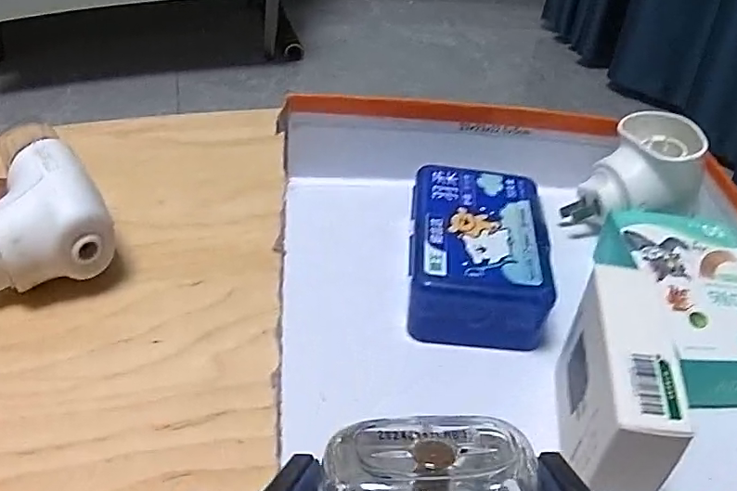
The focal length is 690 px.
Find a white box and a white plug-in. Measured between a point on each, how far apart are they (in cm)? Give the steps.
White box: at (621, 394), depth ≈ 20.2 cm
White plug-in: at (653, 162), depth ≈ 33.2 cm
Gap across the image ≈ 11.5 cm
Depth gap = 33.2 − 20.2 = 13.0 cm
Total distance = √(gap across the image² + depth gap²) = √(11.5² + 13.0²) = 17.4 cm
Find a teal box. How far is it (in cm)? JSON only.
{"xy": [704, 311], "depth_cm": 27.9}
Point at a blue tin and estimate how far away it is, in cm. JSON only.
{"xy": [479, 255], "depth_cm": 28.2}
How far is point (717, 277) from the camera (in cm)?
29.8
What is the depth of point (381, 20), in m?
1.554
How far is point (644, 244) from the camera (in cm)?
30.8
